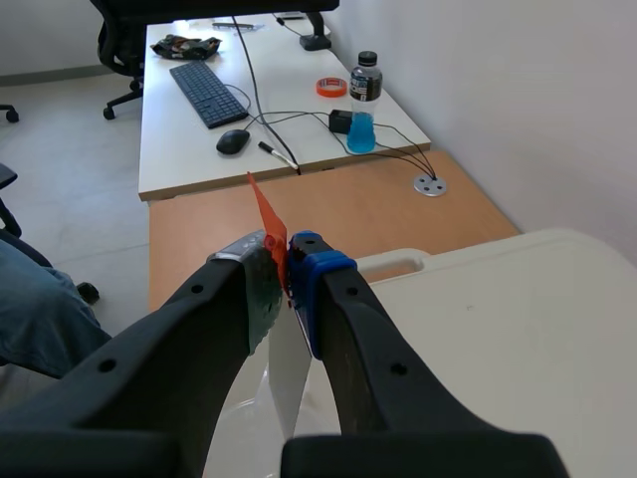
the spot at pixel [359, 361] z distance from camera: 2.7 inches
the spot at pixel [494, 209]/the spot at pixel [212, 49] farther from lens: the spot at pixel [212, 49]
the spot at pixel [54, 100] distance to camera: 99.4 inches
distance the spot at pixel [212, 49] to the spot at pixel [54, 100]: 74.0 inches
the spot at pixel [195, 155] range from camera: 36.0 inches
